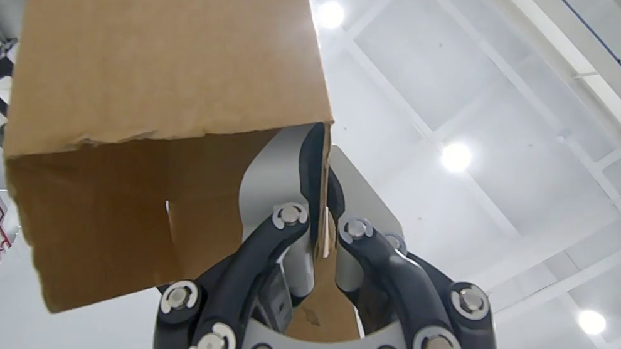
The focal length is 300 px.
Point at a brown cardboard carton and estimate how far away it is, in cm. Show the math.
Location: (167, 52)
Endpoints: (12, 86), (314, 26)
Size in pixels = √((314 - 12)² + (86 - 26)²) = 308 px
True size ≈ 10.4 cm
Distance = focal length × true size / size in pixels = 300 × 10.4 / 308 = 10.1 cm
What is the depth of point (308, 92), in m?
0.10
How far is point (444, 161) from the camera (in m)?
4.77
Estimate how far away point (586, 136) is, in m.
4.09
